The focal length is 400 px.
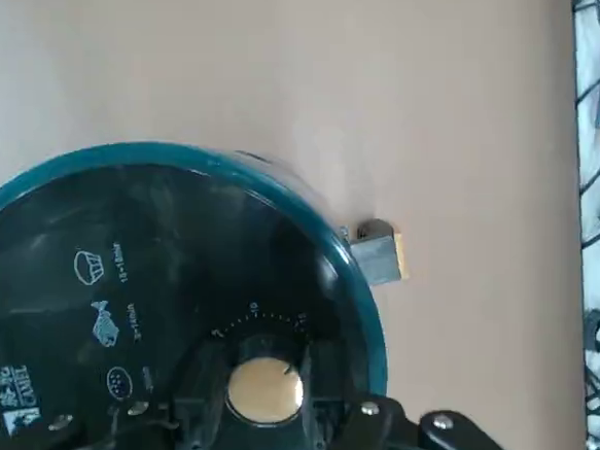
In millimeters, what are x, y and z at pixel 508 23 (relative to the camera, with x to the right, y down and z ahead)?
(216, -209, 419)

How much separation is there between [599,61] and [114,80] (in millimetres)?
510

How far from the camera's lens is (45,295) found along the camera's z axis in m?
0.17

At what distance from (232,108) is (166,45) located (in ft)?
0.31

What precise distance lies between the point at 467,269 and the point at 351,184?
0.519 feet

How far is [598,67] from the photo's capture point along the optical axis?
1.394 feet

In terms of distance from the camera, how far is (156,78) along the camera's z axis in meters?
0.42

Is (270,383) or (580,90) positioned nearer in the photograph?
(270,383)

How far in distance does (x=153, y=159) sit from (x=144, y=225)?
28 mm

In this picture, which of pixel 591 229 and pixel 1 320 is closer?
pixel 1 320

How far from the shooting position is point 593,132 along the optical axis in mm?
431

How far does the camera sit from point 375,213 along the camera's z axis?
43.2 cm

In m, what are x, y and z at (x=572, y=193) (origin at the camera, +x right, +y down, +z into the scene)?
(0.294, -0.034, 0.432)

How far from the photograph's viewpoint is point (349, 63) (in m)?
0.42

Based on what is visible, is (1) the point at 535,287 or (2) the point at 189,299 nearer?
(2) the point at 189,299

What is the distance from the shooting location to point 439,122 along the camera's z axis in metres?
0.42

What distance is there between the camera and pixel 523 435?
0.45m

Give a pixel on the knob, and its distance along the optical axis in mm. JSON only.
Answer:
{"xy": [266, 390], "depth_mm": 151}
